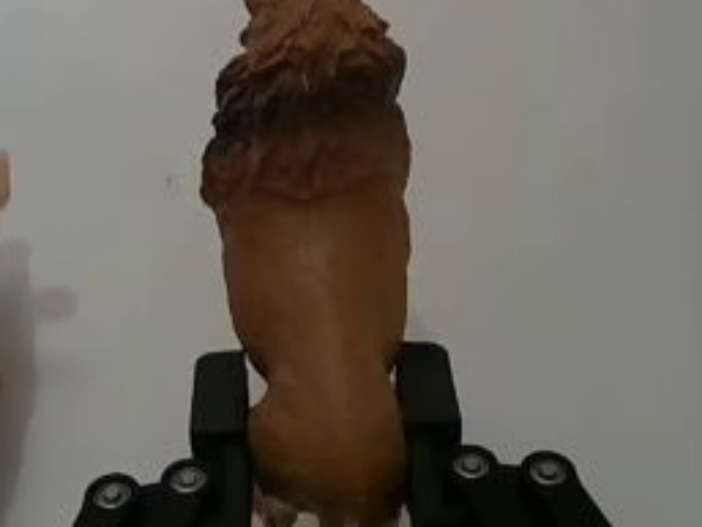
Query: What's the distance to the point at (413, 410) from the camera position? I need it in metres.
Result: About 0.161 m from the camera.
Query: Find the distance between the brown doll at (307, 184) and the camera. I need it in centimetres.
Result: Close to 16.2 cm.
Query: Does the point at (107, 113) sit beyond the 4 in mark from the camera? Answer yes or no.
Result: Yes
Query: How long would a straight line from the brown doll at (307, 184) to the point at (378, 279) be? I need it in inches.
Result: Best guess: 0.7 in.
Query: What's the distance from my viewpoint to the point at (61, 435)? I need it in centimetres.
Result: Somewhere near 22.0 cm.
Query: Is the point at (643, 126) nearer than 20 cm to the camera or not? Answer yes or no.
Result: No
